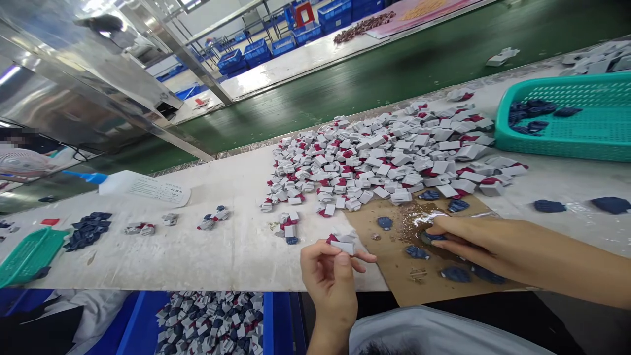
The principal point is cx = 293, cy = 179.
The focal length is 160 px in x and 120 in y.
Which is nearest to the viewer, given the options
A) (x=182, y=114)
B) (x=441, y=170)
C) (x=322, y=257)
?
(x=322, y=257)

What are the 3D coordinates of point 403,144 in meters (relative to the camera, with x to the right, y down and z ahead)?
(0.182, -0.077, 0.259)

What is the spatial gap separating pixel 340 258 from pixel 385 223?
0.379 feet

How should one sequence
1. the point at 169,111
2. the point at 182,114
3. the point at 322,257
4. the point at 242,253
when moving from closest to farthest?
the point at 322,257 < the point at 242,253 < the point at 182,114 < the point at 169,111

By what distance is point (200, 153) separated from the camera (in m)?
0.444

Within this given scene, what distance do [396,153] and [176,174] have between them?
24.69 inches

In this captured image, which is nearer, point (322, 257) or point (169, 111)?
point (322, 257)

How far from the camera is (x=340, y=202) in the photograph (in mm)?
267

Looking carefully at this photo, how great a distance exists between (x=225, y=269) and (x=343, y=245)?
9.78 inches

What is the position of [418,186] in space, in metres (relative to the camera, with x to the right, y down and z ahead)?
(0.190, 0.013, 0.237)

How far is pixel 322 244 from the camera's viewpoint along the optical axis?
163mm

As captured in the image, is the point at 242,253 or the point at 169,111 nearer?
the point at 242,253

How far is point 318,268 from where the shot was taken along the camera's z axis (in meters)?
0.166

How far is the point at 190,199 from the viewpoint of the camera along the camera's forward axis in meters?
0.425

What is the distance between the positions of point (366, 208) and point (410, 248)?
0.278 ft

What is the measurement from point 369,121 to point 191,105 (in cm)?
106.0

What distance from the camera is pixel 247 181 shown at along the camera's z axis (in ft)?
1.286

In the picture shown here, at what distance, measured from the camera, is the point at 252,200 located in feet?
1.162

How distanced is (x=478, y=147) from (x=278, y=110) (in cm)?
506.0

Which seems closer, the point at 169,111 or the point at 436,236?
the point at 436,236

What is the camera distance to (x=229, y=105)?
71.4 centimetres

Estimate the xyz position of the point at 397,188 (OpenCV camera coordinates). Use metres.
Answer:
(0.155, 0.017, 0.233)

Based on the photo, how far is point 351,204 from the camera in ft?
0.820
